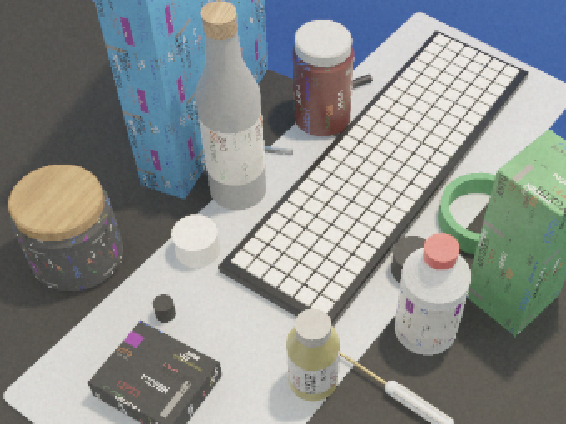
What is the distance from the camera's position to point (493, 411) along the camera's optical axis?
76.3 cm

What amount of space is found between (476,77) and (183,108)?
0.36 meters

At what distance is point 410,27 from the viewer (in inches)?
42.98

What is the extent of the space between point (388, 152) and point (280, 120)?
0.14 meters

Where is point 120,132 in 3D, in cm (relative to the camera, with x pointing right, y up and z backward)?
(-17.9, 8.8, -99.2)

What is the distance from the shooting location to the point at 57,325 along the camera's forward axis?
83.7 centimetres

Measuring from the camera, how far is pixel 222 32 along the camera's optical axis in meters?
0.75

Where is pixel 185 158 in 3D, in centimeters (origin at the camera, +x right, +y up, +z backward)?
(-9.8, 5.4, -89.8)

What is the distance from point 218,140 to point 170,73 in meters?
0.07

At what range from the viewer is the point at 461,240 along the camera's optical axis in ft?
2.83

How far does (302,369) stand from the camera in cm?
73.1

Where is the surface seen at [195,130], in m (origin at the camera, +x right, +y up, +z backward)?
(-0.088, 0.083, -0.901)

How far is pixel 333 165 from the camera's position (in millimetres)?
928

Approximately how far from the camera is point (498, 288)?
0.79 m

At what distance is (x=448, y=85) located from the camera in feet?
3.29
